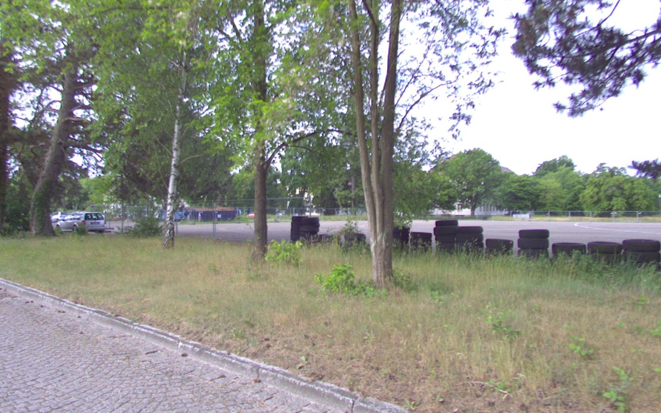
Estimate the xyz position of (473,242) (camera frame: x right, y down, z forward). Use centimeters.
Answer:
(343, 86, 1102)

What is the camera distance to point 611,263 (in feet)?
28.3

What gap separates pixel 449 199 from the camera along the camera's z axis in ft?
37.7

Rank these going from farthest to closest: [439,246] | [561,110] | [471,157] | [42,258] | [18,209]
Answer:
[18,209], [42,258], [439,246], [561,110], [471,157]

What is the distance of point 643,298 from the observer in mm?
5933

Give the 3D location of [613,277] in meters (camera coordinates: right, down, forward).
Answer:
(5.03, 1.23, 8.31)

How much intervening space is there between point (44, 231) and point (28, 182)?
7.51 metres

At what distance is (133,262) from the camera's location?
1055 cm

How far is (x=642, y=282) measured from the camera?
306 inches

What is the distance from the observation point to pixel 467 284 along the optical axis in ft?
25.4

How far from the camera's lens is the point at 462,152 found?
6.83 meters

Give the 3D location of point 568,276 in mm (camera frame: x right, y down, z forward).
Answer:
(4291, 1237, 8391)

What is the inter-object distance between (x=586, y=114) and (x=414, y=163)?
9.04 ft

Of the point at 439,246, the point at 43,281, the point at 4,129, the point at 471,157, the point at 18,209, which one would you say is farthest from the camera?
the point at 18,209

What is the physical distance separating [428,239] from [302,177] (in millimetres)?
3836

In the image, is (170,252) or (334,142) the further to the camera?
(170,252)

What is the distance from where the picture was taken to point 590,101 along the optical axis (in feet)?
24.4

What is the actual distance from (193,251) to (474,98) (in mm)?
8733

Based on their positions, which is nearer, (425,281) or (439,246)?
(425,281)

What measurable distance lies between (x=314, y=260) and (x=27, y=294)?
6035 mm

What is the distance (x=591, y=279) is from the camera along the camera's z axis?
7.86 m

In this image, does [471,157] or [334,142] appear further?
[334,142]

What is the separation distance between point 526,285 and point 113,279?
7.34 m
